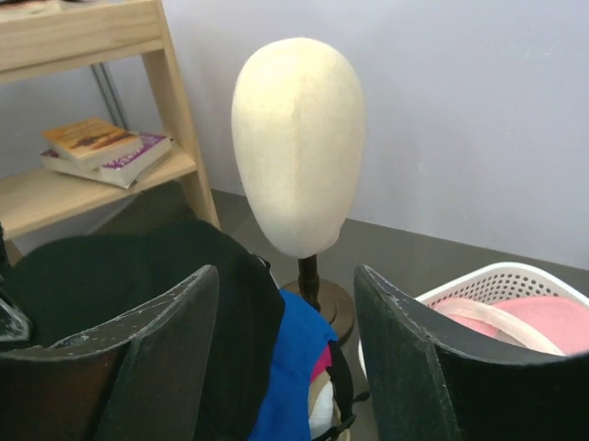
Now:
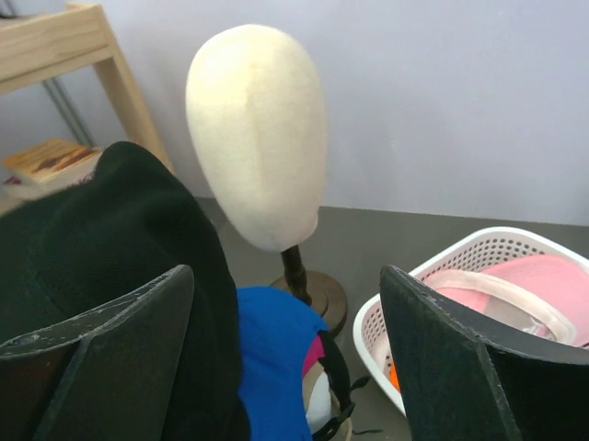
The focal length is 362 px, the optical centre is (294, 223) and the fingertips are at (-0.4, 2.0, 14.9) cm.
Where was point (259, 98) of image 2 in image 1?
[305, 110]
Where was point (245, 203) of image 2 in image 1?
[276, 207]
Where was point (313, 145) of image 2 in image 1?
[349, 161]
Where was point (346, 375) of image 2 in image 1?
[350, 386]
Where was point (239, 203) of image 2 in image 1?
[270, 207]
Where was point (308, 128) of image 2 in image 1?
[347, 143]
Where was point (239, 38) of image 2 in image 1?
[292, 49]
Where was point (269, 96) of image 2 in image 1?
[314, 110]
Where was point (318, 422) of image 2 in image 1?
[319, 428]
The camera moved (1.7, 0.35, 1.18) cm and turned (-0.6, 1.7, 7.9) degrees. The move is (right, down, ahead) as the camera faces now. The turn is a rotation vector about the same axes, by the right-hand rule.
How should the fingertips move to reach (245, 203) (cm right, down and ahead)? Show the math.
In image 1: (276, 207)
Lens distortion: small
Without the rotation = (276, 207) rotated by (0.6, -1.7, -7.9) degrees = (263, 207)
Parallax in x = 263 - 245 = 18 px
Pixels from centre = 263 - 294 = -31 px
Depth = (focal length * move right - pixels from centre * move ahead) / parallax = (362 * 1.7 - (-31) * 1.18) / 18 = (615.4 - (-36.58)) / 18 = 651.98 / 18 = 36.2 cm
Right of the camera = (x - centre x) * depth / focal length = (245 - 294) * 36.2 / 362 = -4.9 cm
Down from the camera = (y - centre y) * depth / focal length = (203 - 223) * 36.2 / 362 = -2.0 cm
From the fingertips = (right, down, depth) - fingertips = (-4.9, -2.0, 36.2) - (-0.4, 2.0, 14.9) = (-4.5, -4.0, 21.3) cm
Would the fingertips close on that exact spot? no
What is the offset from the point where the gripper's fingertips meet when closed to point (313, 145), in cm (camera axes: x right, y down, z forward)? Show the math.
In image 1: (349, 161)
Lens distortion: small
Without the rotation = (349, 161) rotated by (0.6, -1.7, -7.9) degrees = (329, 151)
Parallax in x = 329 - 313 = 16 px
Pixels from centre = 329 - 294 = 35 px
Depth = (focal length * move right - pixels from centre * move ahead) / parallax = (362 * 1.7 - 35 * 1.18) / 16 = (615.4 - 41.3) / 16 = 574.1 / 16 = 35.9 cm
Right of the camera = (x - centre x) * depth / focal length = (313 - 294) * 35.9 / 362 = 1.9 cm
Down from the camera = (y - centre y) * depth / focal length = (145 - 223) * 35.9 / 362 = -7.7 cm
From the fingertips = (right, down, depth) - fingertips = (1.9, -7.7, 35.9) - (-0.4, 2.0, 14.9) = (2.3, -9.7, 21.0) cm
Would the fingertips close on that exact spot? no
